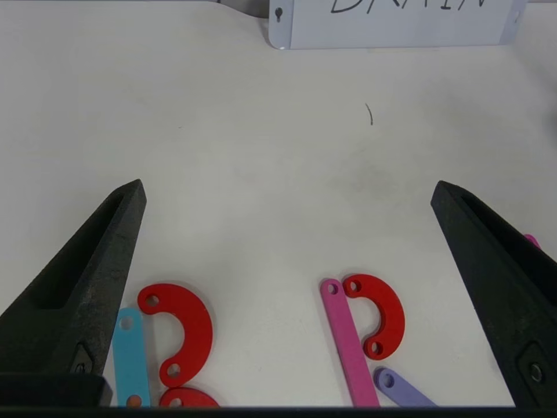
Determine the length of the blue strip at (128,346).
5.5 centimeters
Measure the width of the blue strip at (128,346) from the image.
2.0 centimeters
